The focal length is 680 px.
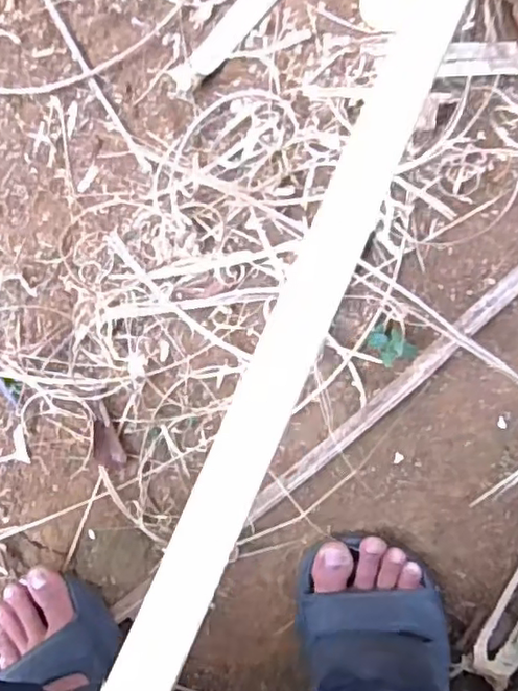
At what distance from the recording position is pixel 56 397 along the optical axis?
57.6 cm

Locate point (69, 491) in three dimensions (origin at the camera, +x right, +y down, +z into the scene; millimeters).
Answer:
(-173, 134, 599)

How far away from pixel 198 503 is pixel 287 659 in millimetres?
340

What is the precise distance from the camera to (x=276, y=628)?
58.6 cm

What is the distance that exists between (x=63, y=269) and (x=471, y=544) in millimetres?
421

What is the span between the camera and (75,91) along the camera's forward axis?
1.867 feet

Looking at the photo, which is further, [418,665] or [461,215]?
[461,215]

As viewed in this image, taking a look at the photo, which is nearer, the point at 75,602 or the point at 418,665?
the point at 418,665

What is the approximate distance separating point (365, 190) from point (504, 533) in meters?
0.352

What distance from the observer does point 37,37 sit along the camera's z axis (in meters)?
0.572

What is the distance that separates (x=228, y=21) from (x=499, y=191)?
257mm

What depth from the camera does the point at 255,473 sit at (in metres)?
0.330

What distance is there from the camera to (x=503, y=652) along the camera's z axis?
561 mm

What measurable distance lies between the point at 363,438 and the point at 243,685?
0.837 ft

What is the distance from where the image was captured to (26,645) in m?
0.569

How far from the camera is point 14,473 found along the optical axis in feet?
1.996

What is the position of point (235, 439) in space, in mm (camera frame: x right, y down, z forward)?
(-12, 48, 331)

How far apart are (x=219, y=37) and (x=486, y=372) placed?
13.61 inches

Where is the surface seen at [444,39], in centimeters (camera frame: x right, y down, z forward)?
(10.2, -16.9, 39.4)

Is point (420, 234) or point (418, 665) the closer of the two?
point (418, 665)

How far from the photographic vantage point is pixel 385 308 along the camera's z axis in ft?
1.835
